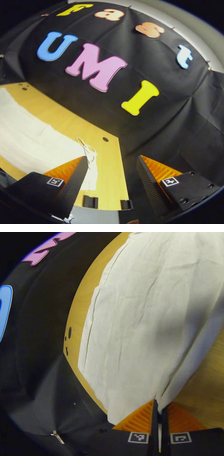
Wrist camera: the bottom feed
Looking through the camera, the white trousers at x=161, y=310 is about 12.9 centimeters away.
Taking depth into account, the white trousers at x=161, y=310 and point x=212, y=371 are 9.9 centimeters apart.
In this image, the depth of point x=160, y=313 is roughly 12.9 centimeters.
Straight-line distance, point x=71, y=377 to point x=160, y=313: 67.3 centimeters.
